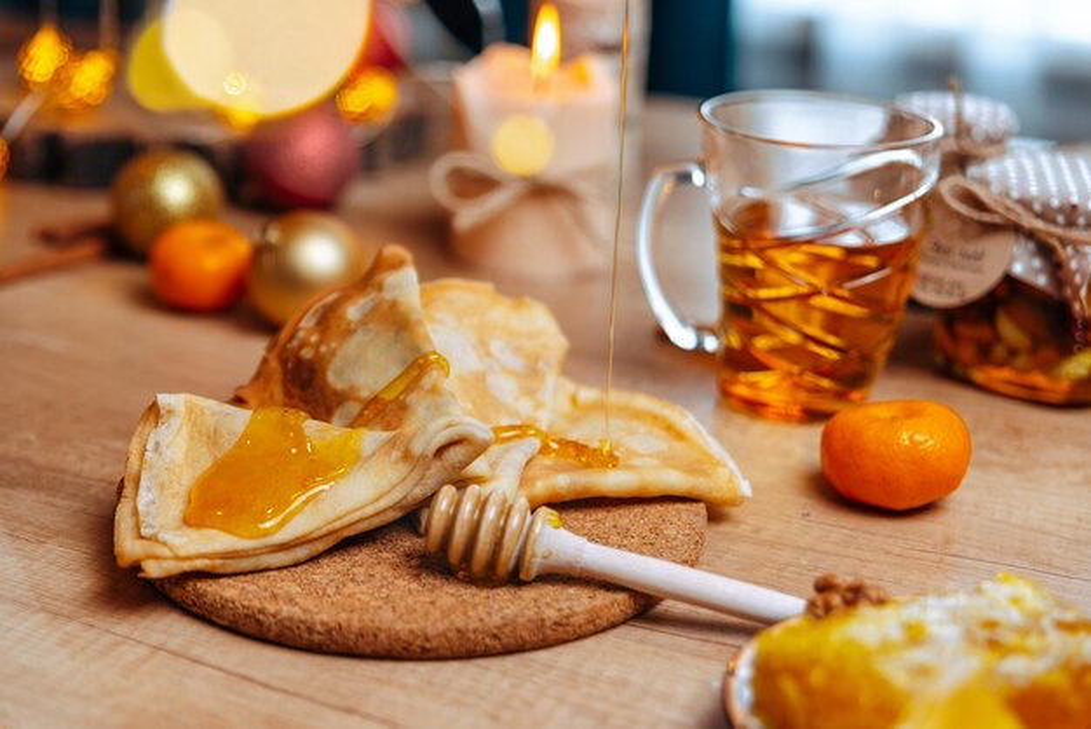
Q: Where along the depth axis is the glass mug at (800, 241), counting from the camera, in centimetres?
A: 76.1 cm
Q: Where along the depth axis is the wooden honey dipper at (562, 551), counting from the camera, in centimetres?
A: 62.6 cm
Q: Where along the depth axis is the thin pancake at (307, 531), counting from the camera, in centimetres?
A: 63.0 cm
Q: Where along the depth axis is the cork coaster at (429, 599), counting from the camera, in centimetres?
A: 62.2 cm
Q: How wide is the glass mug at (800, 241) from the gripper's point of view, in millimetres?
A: 111 mm
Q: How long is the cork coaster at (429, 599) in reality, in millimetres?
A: 165 mm
